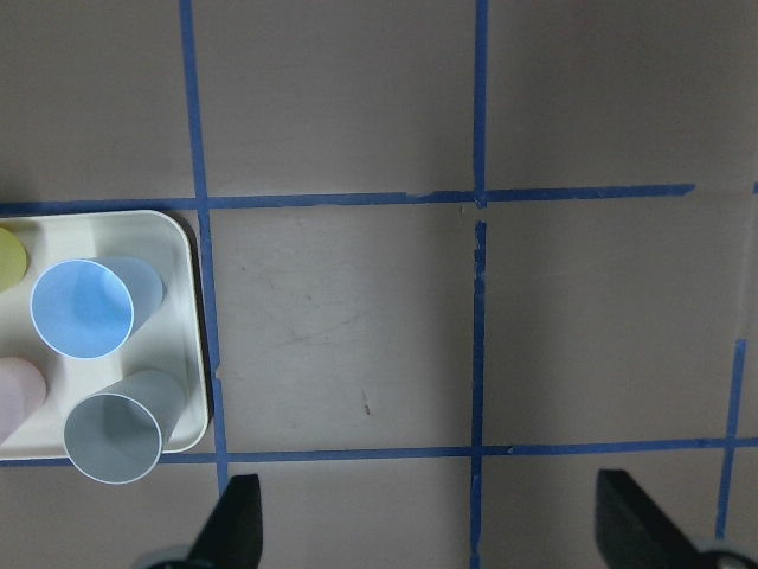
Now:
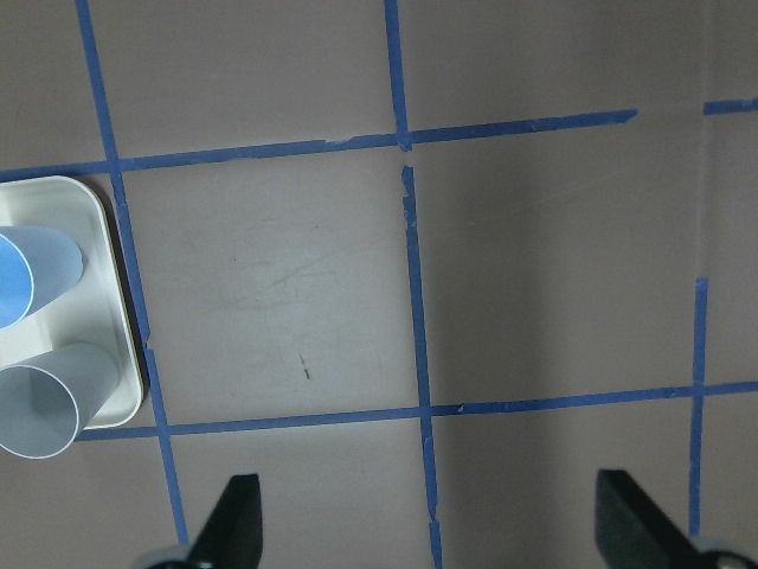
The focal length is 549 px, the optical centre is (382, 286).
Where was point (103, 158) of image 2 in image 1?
[193, 195]
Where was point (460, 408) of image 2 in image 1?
[509, 449]
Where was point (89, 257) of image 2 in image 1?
[168, 288]
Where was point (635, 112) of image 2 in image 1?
[692, 186]
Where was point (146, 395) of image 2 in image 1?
[209, 423]
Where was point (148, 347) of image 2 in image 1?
[216, 377]
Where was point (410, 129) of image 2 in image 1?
[487, 188]
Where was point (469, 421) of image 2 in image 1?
[517, 462]
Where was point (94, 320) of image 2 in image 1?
[166, 348]
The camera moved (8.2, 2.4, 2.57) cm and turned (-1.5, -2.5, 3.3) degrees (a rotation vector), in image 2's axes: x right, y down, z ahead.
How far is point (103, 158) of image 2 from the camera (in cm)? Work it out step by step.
In image 1: (193, 195)
Lens distortion: small
With the camera's turn undone = (193, 195) rotated by (1.5, 2.5, -3.3) degrees = (213, 192)
Parallax in x = 213 - 103 = 110 px
Pixels from centre = 213 - 382 = -169 px
Depth = (focal length * move right - pixels from centre * move ahead) / parallax = (549 * 8.2 - (-169) * 2.57) / 110 = (4501.8 - (-434.33)) / 110 = 4936.13 / 110 = 44.9 cm
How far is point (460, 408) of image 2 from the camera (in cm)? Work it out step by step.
In image 1: (509, 449)
Lens distortion: small
With the camera's turn undone = (509, 449) rotated by (1.5, 2.5, -3.3) degrees = (542, 427)
Parallax in x = 542 - 460 = 82 px
Pixels from centre = 542 - 382 = 160 px
Depth = (focal length * move right - pixels from centre * move ahead) / parallax = (549 * 8.2 - 160 * 2.57) / 82 = (4501.8 - 411.2) / 82 = 4090.6 / 82 = 49.9 cm
